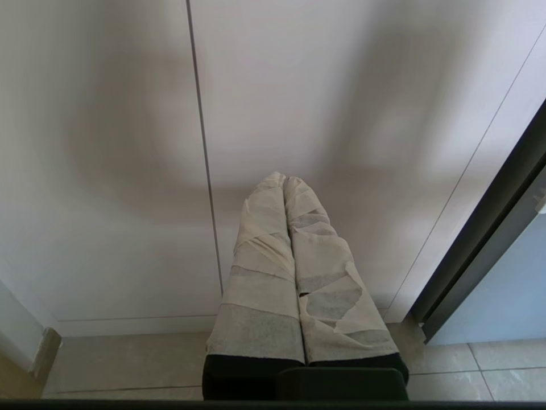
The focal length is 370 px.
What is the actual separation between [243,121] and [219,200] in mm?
166

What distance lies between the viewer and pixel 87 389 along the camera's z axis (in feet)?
3.011

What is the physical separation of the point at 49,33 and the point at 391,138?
48.6 cm

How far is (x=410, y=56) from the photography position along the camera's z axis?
49.4cm

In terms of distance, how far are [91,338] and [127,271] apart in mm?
389

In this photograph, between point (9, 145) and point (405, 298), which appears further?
point (405, 298)

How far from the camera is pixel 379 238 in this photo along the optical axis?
2.561ft

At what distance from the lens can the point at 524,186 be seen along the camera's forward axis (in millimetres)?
674

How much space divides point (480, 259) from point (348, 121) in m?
0.462

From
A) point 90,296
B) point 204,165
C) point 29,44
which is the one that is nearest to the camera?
point 29,44

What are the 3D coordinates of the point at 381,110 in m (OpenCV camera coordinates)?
(0.157, -0.137, 0.549)

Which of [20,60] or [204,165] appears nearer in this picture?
[20,60]

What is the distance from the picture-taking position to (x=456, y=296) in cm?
87.8

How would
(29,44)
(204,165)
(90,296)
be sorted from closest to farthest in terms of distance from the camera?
(29,44) < (204,165) < (90,296)

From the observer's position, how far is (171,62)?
454 millimetres

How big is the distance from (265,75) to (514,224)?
0.531 metres

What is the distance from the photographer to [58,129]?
1.626 feet

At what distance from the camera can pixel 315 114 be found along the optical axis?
0.540 meters

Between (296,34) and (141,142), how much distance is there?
0.861ft

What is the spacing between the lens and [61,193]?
578 millimetres

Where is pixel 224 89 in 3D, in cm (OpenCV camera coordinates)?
(-6.6, -15.4, 49.2)

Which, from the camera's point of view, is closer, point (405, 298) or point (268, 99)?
point (268, 99)

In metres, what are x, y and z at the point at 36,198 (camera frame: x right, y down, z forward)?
(-0.388, -0.011, 0.577)
